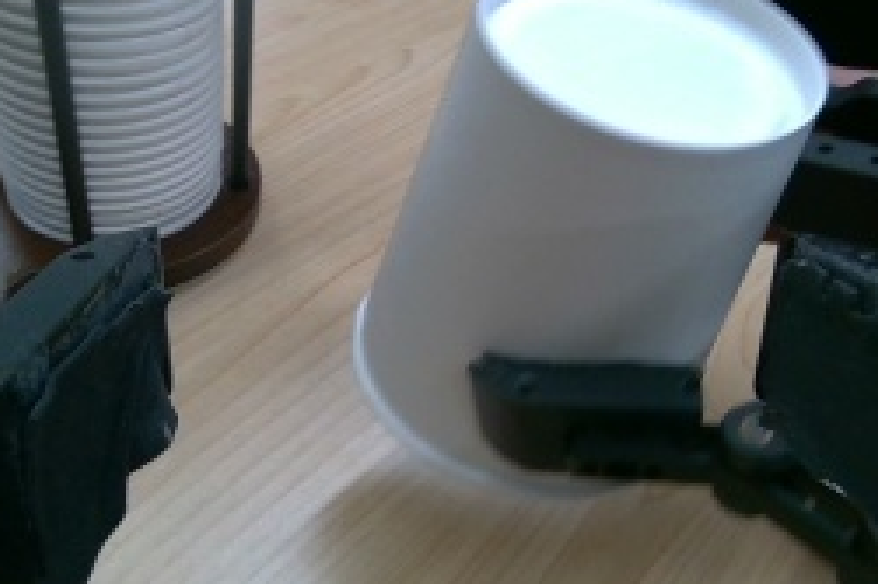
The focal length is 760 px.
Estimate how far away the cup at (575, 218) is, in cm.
14.2
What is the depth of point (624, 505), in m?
0.22
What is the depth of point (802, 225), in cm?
16.4
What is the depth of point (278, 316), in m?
0.26
